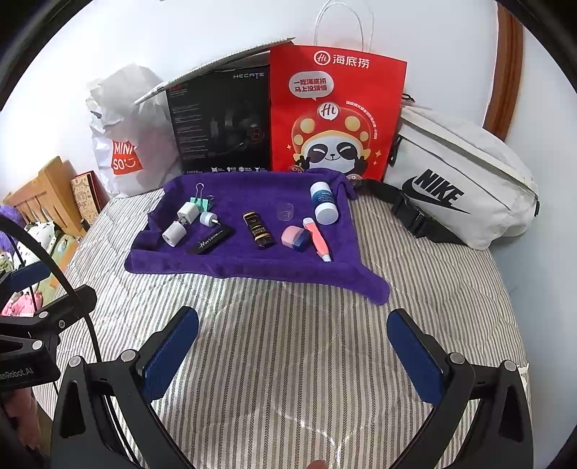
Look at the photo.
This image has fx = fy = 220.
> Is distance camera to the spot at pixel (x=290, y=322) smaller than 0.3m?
Yep.
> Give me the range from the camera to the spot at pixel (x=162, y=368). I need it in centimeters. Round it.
Approximately 7cm.
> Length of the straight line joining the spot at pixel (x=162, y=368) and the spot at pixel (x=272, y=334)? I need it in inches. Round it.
Somewhere around 7in.
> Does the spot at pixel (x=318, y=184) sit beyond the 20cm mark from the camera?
Yep.
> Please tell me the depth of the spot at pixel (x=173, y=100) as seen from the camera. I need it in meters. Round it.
0.32m, roughly.
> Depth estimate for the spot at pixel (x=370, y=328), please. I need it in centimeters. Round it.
About 25cm from the camera.
